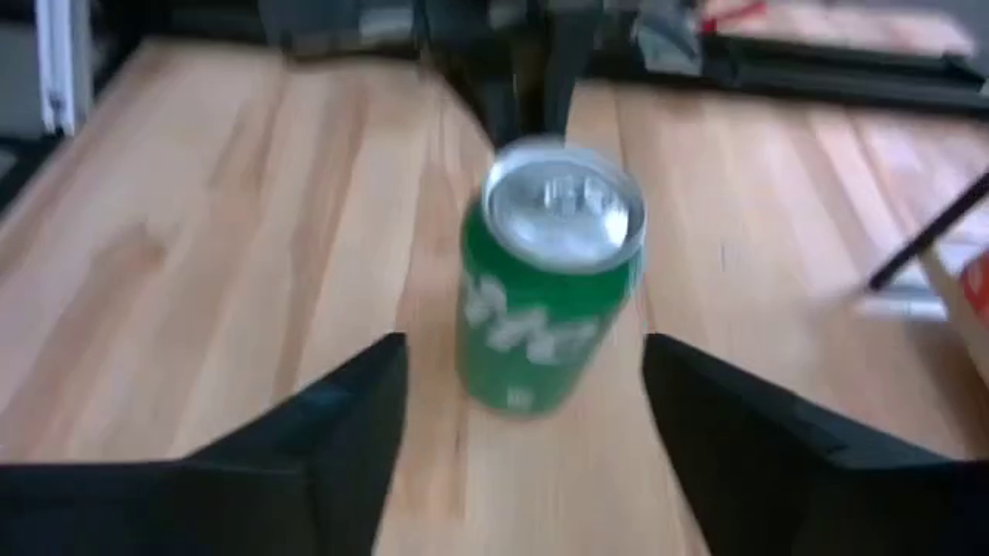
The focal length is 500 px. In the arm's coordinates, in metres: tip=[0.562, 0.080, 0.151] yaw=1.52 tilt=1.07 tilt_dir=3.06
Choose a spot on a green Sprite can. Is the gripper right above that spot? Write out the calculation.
Green Sprite can: pixel (553, 218)
Spot straight below the gripper: (498, 528)
Offset right in the image ~ 0.010 m
Offset up in the image ~ 0.059 m
Image right, in the arm's axes = (cos(yaw), sin(yaw)) = (cos(1.52), sin(1.52)) = (0.051, 0.999)
Image up, in the arm's axes = (-sin(yaw), cos(yaw)) = (-0.999, 0.051)
Move = offset right * image right + offset up * image up = 0.010 * (0.051, 0.999) + 0.059 * (-0.999, 0.051) = (-0.058, 0.013) m
New position = tip + move = (0.562, 0.080) + (-0.058, 0.013) = (0.504, 0.093) m
Distance to move = sqrt((-0.058)**2 + 0.013**2) = 0.059 m
Lined up (within 0.02 m)? 0.059 >= 0.02, so no
